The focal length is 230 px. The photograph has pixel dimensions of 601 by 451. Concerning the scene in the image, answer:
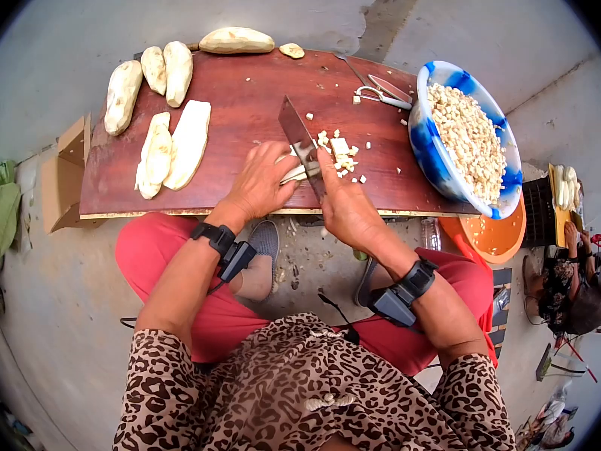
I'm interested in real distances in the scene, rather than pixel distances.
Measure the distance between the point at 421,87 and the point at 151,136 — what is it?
0.512 metres

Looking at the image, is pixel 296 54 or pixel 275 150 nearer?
pixel 275 150

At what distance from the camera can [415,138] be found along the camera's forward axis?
16.56 inches

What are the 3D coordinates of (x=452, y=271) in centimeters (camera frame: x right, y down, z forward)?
(23.8, 6.9, 29.9)

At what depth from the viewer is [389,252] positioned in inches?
10.53

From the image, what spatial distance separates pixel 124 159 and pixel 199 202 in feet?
0.677

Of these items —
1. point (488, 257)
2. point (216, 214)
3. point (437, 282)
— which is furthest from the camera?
point (488, 257)

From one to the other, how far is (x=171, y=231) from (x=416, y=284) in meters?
0.339

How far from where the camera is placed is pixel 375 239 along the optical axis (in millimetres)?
272

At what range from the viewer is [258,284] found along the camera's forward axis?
0.544m

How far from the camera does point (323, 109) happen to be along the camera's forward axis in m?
0.431

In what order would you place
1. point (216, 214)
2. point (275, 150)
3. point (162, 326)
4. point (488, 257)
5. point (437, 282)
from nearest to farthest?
point (162, 326), point (437, 282), point (216, 214), point (275, 150), point (488, 257)

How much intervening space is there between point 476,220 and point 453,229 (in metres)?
0.272

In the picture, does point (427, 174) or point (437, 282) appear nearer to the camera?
point (437, 282)

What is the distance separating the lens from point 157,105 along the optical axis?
14.65 inches

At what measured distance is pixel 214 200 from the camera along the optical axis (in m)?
0.381

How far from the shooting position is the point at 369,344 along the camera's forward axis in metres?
0.358

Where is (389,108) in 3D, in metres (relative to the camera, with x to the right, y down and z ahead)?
(0.209, -0.274, 0.464)

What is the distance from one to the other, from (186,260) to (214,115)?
0.956 feet

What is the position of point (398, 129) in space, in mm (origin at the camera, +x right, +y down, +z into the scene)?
(222, -218, 459)

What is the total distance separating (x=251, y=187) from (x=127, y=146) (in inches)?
12.02

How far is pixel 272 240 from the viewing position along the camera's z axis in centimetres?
62.5
